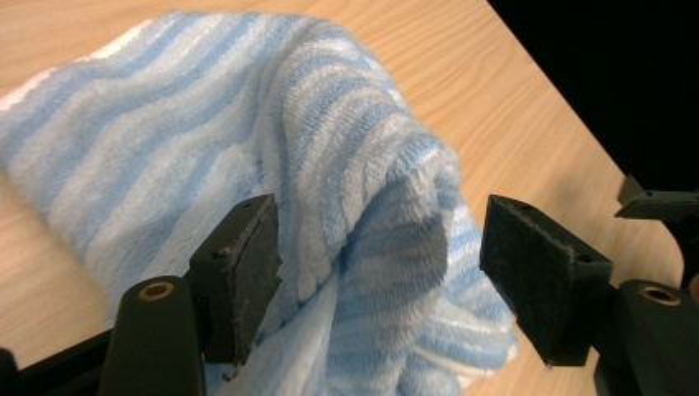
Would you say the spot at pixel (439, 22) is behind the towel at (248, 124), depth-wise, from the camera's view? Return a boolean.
true

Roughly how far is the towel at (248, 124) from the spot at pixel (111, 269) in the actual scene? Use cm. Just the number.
8.4

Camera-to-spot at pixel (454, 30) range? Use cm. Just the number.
30.7

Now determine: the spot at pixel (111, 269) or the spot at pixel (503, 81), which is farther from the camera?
spot at pixel (503, 81)

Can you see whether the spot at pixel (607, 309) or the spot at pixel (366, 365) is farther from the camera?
spot at pixel (366, 365)

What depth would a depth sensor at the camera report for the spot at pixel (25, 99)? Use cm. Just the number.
11.9

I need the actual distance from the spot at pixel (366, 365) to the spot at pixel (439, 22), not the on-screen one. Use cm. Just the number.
29.1

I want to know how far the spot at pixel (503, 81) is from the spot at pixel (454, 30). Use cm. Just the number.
6.2

